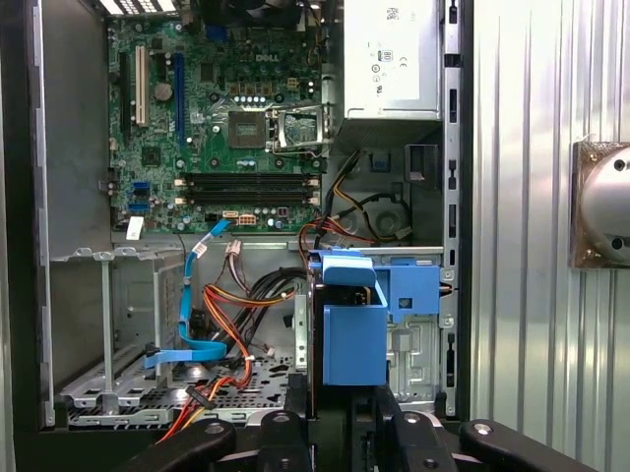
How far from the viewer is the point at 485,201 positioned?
19.08 inches

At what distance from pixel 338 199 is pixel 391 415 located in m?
0.358

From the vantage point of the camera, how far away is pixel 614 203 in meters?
0.441

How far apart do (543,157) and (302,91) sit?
312 mm

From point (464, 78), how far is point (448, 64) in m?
0.017

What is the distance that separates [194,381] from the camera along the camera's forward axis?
394mm

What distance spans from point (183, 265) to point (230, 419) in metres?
0.165

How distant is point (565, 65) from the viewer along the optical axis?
48.4 centimetres

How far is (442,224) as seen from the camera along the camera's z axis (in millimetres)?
316

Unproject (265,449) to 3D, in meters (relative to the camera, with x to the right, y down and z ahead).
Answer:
(-0.012, 0.050, 0.093)

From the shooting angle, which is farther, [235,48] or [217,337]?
[235,48]

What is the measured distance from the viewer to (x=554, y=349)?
1.626 ft

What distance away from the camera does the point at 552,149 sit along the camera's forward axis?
1.594ft

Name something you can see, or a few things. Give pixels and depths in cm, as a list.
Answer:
- disk (352, 340): 12.0 cm
- blue bracket (415, 288): 30.8 cm

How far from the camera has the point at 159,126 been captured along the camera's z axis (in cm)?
44.1

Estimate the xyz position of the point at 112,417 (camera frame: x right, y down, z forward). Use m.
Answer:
(-0.159, 0.138, 0.303)

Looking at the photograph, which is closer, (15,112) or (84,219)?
(15,112)

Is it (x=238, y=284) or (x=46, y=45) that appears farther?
(x=238, y=284)
